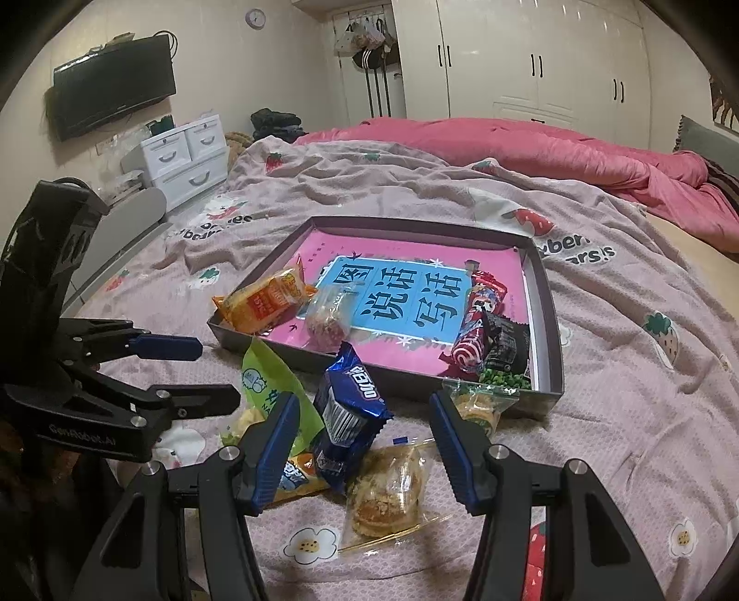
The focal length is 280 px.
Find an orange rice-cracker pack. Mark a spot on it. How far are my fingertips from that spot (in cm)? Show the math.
Where the fingertips would meet: at (368, 401), depth ≈ 12.9 cm
Orange rice-cracker pack: at (252, 307), depth ≈ 24.9 cm
Forward = object depth − fingertip depth = 24.9 − 12.9 = 12.0 cm
Right of the fingertips ≈ -10.6 cm
Down from the fingertips ≈ -5.1 cm
Total distance = √(forward² + right² + down²) = √(12.0² + (-10.6)² + (-5.1)²) = 16.8 cm
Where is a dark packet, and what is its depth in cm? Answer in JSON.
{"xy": [350, 405], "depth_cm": 14.1}
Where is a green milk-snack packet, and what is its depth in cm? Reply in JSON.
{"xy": [265, 374], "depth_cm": 18.4}
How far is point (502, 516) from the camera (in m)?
0.050
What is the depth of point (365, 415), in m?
0.138
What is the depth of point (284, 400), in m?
0.108
